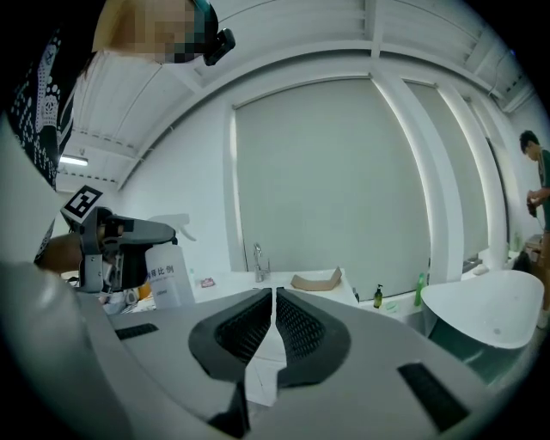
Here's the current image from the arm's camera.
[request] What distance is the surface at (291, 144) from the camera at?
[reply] Approximately 1028 millimeters
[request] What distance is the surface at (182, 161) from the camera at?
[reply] Approximately 1197 millimeters
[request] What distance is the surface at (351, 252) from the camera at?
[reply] Approximately 864 millimeters
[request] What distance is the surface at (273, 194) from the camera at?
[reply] Approximately 1054 millimeters
